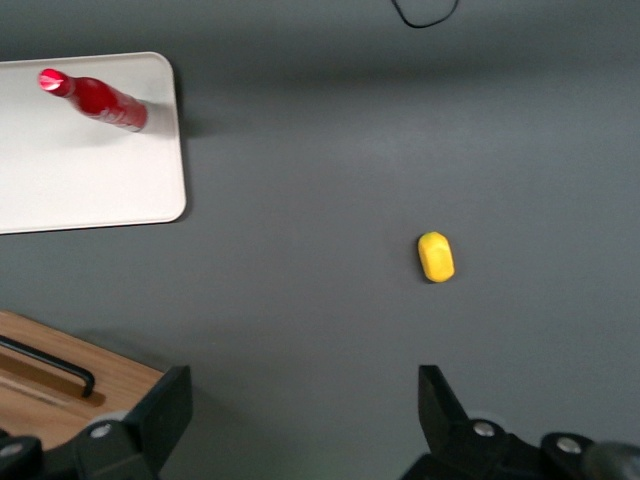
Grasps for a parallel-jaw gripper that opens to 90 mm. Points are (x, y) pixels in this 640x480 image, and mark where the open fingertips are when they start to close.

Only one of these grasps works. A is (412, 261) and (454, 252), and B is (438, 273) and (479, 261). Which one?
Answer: A

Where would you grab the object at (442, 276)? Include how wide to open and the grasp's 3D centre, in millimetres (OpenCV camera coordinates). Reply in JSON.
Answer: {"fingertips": [[414, 261], [452, 251]], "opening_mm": 64, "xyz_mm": [175, 26, 622]}

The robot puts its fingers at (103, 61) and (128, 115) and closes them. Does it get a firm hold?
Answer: No

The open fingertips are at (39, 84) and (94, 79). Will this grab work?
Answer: Yes

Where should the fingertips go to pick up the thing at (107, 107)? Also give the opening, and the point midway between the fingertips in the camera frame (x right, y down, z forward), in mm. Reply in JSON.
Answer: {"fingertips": [[54, 57], [80, 117]], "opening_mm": 75, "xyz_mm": [-309, -184, 459]}

